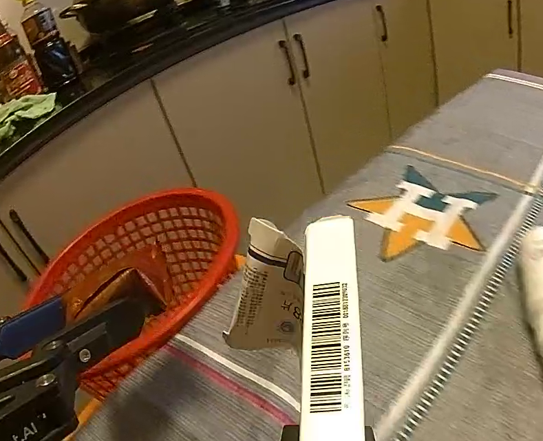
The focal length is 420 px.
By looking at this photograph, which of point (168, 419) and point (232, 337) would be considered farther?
point (168, 419)

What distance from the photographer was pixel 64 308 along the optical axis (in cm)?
18.4

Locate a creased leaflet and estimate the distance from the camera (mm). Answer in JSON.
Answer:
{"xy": [268, 294], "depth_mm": 134}

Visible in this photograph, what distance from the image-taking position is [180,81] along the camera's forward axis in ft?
2.818

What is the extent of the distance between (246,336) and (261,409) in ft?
0.240

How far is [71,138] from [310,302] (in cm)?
75.3

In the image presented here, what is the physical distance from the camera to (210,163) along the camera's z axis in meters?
0.972

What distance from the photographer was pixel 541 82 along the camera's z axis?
1.449ft

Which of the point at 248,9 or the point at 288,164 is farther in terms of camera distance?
the point at 288,164

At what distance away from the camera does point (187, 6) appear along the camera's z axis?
1.265m

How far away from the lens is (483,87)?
1.455 feet

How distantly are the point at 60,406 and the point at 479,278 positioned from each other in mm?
222

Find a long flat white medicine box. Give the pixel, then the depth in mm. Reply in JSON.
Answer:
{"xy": [329, 390], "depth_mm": 84}

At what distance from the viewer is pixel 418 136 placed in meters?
0.369

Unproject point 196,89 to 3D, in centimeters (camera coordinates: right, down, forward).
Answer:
(-16.6, -29.4, 89.1)

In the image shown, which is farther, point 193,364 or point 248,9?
point 248,9

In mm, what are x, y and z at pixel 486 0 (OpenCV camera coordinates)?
(704, -838, 1217)

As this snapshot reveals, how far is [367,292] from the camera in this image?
23.7 cm

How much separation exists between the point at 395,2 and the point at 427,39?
10.17 inches
